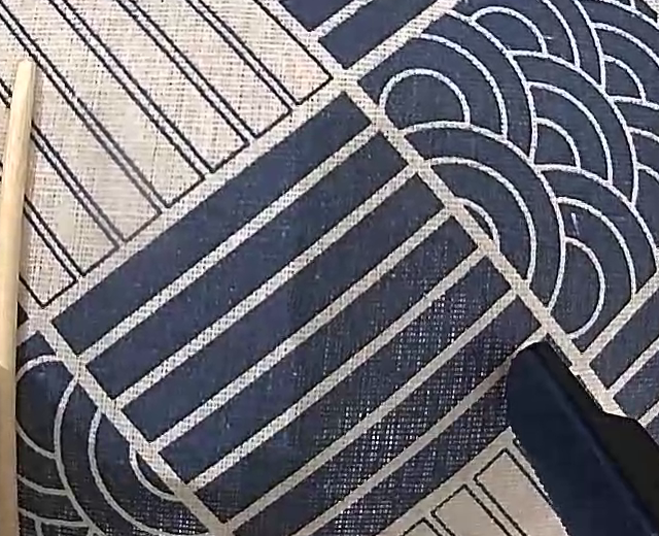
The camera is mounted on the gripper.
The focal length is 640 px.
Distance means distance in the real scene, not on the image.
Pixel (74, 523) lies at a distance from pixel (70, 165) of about 7.0 cm.
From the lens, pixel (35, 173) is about 11.1 cm away.
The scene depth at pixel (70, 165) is 11.2 cm.
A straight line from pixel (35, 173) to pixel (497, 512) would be 11.4 cm long.
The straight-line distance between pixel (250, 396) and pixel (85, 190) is 4.9 cm.
